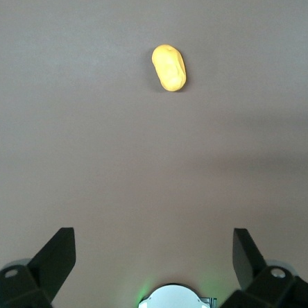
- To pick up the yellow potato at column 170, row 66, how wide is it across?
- ~5.6 cm
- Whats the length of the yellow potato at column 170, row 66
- ~8.8 cm
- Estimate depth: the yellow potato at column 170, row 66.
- ~50.0 cm
